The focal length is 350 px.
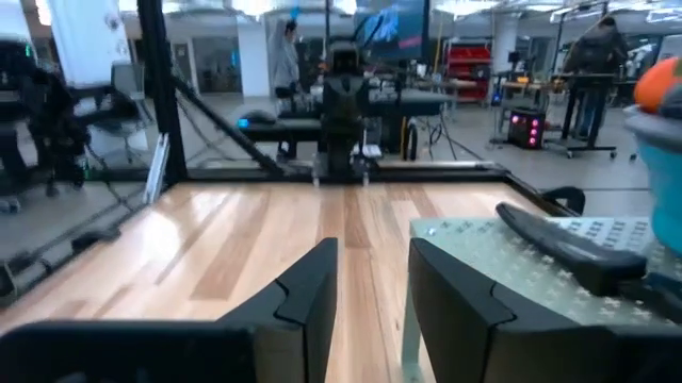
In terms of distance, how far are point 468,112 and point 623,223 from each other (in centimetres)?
509.3

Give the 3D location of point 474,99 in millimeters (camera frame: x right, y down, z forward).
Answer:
(1863, -1327, 4852)

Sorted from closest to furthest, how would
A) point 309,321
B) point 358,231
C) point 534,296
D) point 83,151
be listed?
point 309,321
point 534,296
point 358,231
point 83,151

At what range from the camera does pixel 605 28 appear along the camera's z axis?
144.94 inches

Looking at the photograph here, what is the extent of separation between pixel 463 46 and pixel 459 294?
17.172 feet

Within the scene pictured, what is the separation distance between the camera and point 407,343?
0.291 m

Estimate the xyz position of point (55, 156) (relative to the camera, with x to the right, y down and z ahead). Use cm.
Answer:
(-60.7, -7.9, 73.1)

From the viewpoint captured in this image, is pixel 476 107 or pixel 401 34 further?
pixel 476 107

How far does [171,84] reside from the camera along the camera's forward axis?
0.686m

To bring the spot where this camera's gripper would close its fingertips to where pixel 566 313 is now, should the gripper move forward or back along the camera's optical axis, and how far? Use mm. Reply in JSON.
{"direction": "forward", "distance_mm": 49}

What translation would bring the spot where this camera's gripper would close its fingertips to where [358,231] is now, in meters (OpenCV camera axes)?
(0.015, 0.040, 0.432)

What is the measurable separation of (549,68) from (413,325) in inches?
210.01

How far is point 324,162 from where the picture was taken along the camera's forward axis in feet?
2.611

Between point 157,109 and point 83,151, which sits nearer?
point 157,109

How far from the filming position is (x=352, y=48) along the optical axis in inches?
22.67

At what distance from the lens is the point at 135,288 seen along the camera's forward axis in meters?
0.399

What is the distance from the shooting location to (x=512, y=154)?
410.7cm

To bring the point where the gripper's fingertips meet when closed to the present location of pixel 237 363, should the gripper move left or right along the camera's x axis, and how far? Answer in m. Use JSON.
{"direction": "left", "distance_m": 0.022}

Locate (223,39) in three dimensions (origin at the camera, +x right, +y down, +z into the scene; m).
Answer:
(-1.497, -1.948, 4.359)

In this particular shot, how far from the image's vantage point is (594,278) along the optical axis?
0.169m

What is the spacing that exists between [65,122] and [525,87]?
15.545 ft

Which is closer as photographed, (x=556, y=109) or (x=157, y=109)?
(x=157, y=109)

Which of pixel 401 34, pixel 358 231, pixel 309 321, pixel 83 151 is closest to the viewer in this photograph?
pixel 309 321

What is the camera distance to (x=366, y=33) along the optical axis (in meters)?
1.133

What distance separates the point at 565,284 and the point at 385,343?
0.615ft

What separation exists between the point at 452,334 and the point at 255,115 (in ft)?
3.616

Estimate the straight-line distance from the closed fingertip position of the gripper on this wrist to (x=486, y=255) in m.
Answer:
0.125
